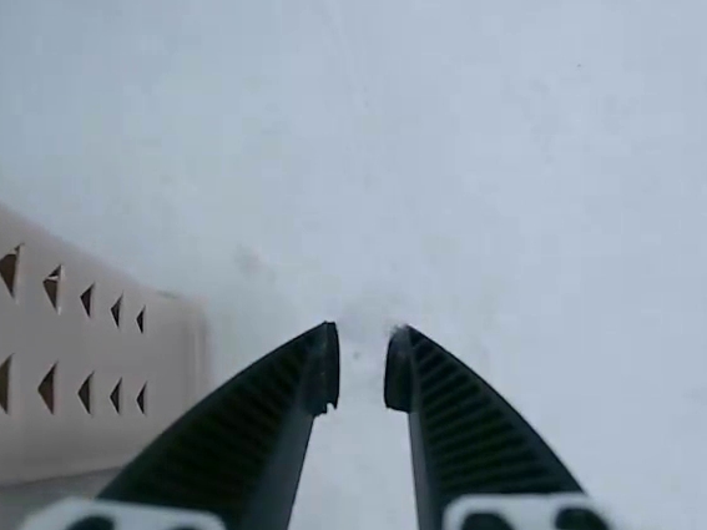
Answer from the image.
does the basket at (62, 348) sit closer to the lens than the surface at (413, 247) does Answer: yes
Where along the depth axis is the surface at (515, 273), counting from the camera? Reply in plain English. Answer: In camera coordinates, the surface at (515, 273) has a depth of 23.3 cm.
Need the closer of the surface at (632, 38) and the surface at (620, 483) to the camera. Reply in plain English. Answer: For the surface at (632, 38) versus the surface at (620, 483), closer to the camera is the surface at (620, 483).
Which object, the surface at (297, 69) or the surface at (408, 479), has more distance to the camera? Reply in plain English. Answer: Out of the surface at (297, 69) and the surface at (408, 479), the one further from the camera is the surface at (297, 69).
